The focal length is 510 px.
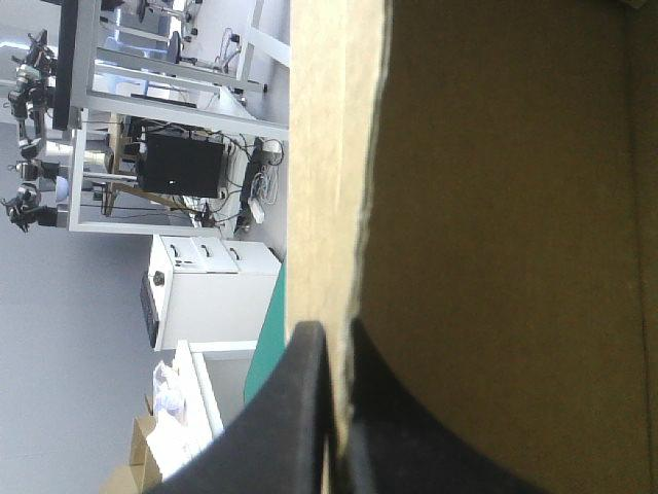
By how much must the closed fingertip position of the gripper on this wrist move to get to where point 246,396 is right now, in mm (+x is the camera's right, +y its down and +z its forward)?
(-111, 211, 588)

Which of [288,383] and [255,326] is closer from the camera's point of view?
[288,383]

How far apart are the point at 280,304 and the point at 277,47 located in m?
2.19

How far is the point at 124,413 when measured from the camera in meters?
2.73

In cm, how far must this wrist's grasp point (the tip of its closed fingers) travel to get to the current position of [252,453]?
5.4

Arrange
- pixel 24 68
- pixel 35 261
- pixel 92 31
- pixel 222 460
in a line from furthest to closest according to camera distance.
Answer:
pixel 35 261
pixel 24 68
pixel 92 31
pixel 222 460

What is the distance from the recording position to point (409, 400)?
0.08 metres

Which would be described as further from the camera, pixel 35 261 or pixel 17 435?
pixel 35 261

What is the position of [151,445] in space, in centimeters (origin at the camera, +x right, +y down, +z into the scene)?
(-57.3, 74.1, 169.9)

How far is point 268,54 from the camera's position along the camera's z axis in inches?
104.95

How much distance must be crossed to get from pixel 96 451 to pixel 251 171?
5.421 ft

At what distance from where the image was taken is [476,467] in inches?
2.46

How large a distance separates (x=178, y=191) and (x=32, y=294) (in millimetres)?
1209

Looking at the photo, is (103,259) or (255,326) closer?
(255,326)

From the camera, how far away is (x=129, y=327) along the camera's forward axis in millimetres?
3271

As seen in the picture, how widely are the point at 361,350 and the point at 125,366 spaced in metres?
3.23

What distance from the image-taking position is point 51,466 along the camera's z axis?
2.35 metres

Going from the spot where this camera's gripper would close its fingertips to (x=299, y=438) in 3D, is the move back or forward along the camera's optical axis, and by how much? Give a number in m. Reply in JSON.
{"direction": "back", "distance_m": 0.049}

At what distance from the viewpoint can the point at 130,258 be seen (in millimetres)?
3899

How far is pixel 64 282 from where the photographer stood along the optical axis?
11.187 feet

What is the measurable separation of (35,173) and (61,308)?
96.4 centimetres

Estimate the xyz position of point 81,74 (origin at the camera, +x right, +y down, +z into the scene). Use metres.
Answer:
(-0.801, -0.485, 1.691)

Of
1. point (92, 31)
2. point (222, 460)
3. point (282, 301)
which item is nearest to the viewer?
point (222, 460)

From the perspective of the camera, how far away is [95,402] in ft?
8.91

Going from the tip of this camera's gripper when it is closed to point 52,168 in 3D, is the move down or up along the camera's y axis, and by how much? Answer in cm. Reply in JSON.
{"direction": "up", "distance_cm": 31.2}

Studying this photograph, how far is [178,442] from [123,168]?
210.4cm

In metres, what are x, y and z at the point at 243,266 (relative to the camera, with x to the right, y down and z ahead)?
(-0.402, 0.219, 2.499)
